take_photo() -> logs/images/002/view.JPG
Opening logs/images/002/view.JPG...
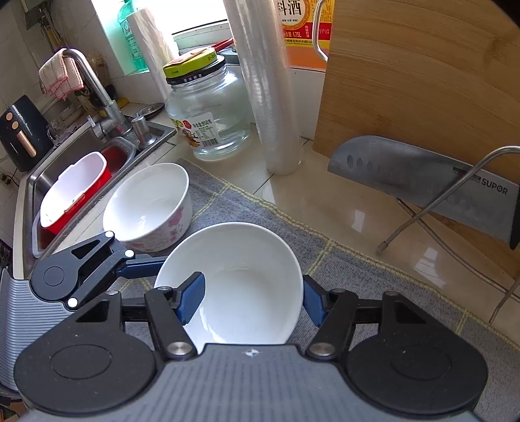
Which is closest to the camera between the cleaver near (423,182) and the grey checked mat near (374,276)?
cleaver
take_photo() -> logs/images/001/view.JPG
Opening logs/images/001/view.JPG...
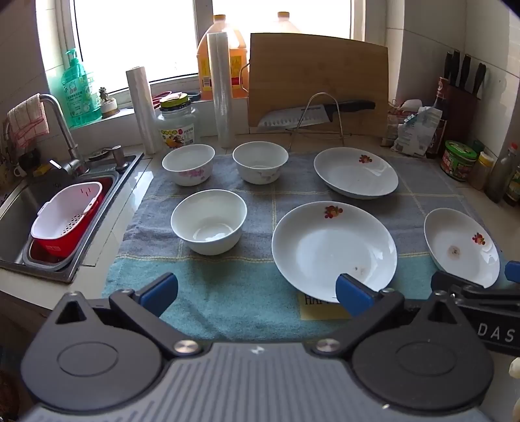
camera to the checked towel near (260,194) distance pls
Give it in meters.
0.456
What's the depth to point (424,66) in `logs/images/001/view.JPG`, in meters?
0.482
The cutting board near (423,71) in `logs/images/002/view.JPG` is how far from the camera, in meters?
0.112
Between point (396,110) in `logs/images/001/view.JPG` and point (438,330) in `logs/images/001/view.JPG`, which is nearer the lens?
point (438,330) in `logs/images/001/view.JPG`
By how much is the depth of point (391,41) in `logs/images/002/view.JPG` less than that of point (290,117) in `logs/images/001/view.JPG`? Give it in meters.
0.426
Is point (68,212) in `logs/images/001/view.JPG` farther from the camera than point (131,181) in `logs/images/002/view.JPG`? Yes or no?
yes
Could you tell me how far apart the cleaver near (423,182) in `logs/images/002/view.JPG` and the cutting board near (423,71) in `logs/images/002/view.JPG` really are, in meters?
0.083
